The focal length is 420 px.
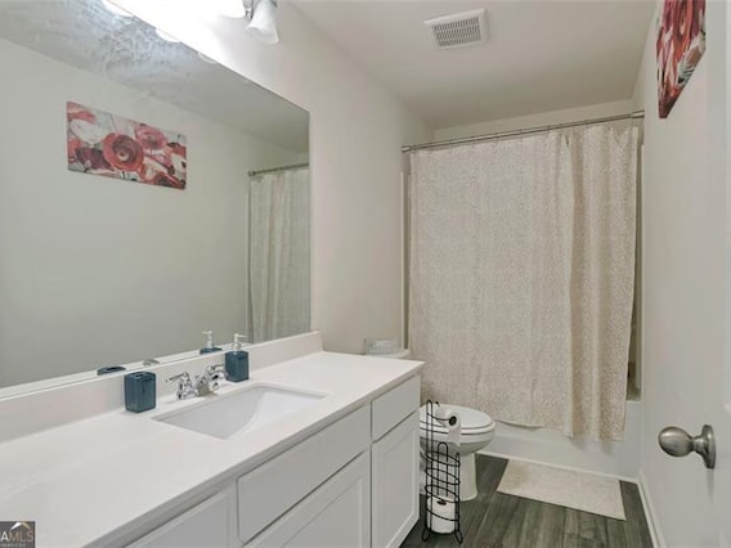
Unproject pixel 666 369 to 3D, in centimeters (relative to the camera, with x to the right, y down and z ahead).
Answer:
(119, 38, 164)

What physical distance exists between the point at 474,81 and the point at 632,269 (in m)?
1.49

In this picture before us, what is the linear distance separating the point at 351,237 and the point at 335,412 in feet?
4.40

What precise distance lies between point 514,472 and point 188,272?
2.15 m

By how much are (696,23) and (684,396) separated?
3.57 feet

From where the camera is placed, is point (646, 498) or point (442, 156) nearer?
point (646, 498)

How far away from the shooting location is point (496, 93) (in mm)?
2839

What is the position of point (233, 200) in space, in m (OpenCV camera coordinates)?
(-0.53, -0.30, 1.66)

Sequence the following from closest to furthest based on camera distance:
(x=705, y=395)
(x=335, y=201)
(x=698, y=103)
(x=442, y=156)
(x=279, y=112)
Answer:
(x=705, y=395) → (x=698, y=103) → (x=279, y=112) → (x=335, y=201) → (x=442, y=156)

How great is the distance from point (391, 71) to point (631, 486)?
2.75 meters

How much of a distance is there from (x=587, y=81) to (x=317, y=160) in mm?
1893

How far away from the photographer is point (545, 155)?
2.54 m

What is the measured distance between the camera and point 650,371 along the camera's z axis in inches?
80.4

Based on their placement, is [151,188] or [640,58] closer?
[151,188]

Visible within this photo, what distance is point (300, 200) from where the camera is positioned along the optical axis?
1967 millimetres

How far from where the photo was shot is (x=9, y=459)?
2.87 ft

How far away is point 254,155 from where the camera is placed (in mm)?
1756

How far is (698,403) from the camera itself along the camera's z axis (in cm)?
117

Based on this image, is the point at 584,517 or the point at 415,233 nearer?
the point at 584,517

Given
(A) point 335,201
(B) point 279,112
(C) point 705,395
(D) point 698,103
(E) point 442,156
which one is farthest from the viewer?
(E) point 442,156

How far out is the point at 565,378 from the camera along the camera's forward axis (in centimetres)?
246

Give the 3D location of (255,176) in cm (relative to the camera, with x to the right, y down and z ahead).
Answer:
(-47, -41, 176)

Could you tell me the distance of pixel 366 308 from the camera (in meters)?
2.53
